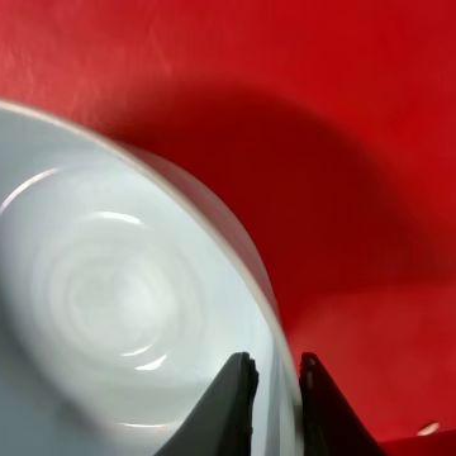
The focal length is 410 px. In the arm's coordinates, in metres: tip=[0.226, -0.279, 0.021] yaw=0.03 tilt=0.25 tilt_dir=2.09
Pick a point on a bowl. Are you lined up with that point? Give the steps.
Bowl: at (61, 291)
Going straight down, the gripper lands at: (285, 322)
Error right in the image ≈ -0.069 m
Error up in the image ≈ 0.006 m
Image right, in the arm's axes = (cos(yaw), sin(yaw)) = (cos(0.03), sin(0.03)) = (1.000, 0.030)
Image up, in the arm's axes = (-sin(yaw), cos(yaw)) = (-0.030, 1.000)
Move = error right × image right + error up × image up = -0.069 × (1.000, 0.030) + 0.006 × (-0.030, 1.000) = (-0.069, 0.004) m
Target = tip + move = (0.226, -0.279) + (-0.069, 0.004) = (0.157, -0.275) m
Distance to move = √((-0.069)² + 0.004²) = 0.069 m
Lined up (within 0.02 m)? 0.069 ≥ 0.02, so no
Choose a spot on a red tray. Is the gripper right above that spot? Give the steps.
Red tray: at (442, 165)
Going straight down, the gripper lands at: (285, 322)
Error right in the image ≈ 0.039 m
Error up in the image ≈ 0.047 m
Image right, in the arm's axes = (cos(yaw), sin(yaw)) = (cos(0.03), sin(0.03)) = (1.000, 0.030)
Image up, in the arm's axes = (-sin(yaw), cos(yaw)) = (-0.030, 1.000)
Move = error right × image right + error up × image up = 0.039 × (1.000, 0.030) + 0.047 × (-0.030, 1.000) = (0.038, 0.048) m
Target = tip + move = (0.226, -0.279) + (0.038, 0.048) = (0.264, -0.231) m
Distance to move = √(0.038² + 0.048²) = 0.061 m
Lined up (within 0.02 m)? 0.061 ≥ 0.02, so no
